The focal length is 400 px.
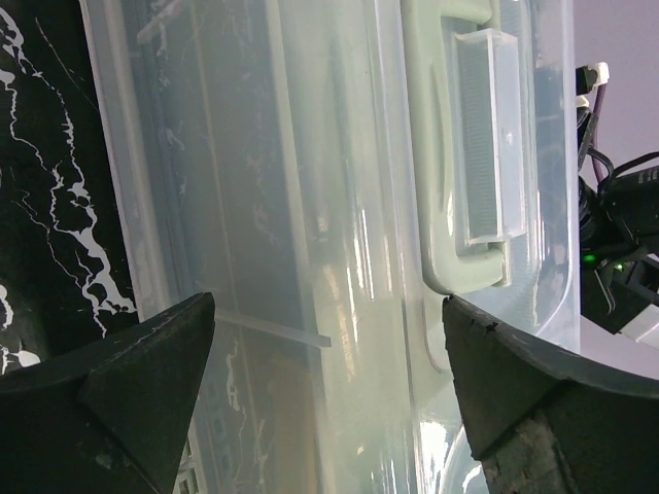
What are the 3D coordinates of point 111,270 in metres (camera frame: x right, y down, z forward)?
(-0.144, 0.013, 0.263)

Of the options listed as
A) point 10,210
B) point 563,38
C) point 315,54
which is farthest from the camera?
point 10,210

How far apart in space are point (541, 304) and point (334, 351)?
0.473 ft

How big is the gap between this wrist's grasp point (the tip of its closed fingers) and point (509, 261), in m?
0.08

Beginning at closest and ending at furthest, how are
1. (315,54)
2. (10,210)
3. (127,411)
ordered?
(127,411) → (315,54) → (10,210)

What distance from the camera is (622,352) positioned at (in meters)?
0.77

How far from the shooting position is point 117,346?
0.301 feet

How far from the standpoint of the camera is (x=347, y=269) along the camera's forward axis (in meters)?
0.12

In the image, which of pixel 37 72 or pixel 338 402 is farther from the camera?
pixel 37 72

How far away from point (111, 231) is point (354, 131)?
0.21 m

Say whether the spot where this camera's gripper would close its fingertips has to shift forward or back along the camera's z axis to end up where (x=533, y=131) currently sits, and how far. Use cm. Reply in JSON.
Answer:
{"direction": "forward", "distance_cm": 3.7}

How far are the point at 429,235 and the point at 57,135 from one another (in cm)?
23.3

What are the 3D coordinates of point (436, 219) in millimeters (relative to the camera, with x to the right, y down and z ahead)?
(36, -11, 138)

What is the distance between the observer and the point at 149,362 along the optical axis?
9.6cm

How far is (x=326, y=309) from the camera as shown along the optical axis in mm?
116

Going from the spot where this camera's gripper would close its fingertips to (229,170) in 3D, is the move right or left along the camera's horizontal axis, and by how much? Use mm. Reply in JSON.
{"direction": "left", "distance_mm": 32}

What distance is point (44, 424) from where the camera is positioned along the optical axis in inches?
2.42

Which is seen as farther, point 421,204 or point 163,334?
point 421,204

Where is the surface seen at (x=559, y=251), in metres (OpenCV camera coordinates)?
(0.124, 0.000, 0.216)

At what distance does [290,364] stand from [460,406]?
55 mm

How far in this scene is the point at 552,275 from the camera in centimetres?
21.5

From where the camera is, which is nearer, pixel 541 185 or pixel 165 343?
pixel 165 343

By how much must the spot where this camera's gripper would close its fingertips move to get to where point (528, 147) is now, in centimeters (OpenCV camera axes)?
(9.0, -6.5, 2.9)

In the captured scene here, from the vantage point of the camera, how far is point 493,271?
0.16 metres

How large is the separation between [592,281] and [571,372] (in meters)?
0.36

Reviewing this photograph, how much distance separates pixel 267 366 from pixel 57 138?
20.9 cm

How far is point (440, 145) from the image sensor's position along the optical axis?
0.452 feet
